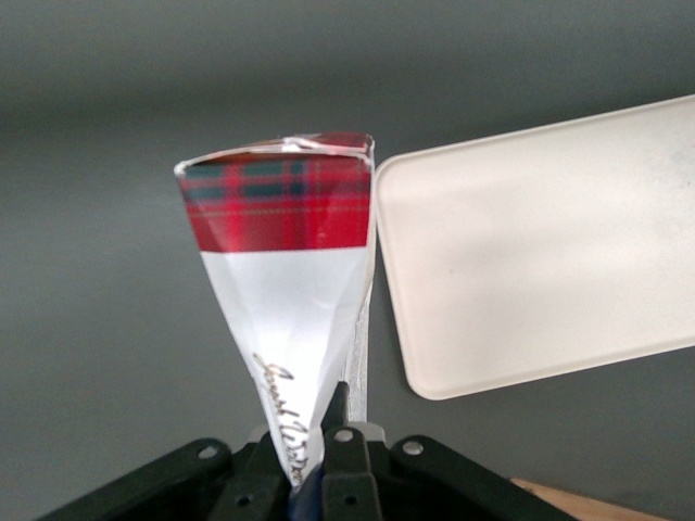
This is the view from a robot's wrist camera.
Estimate how far from the lens point (416,308) is. (Unit: inches)
Roughly 17.6 inches
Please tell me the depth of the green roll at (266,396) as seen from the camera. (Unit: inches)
Not in this picture
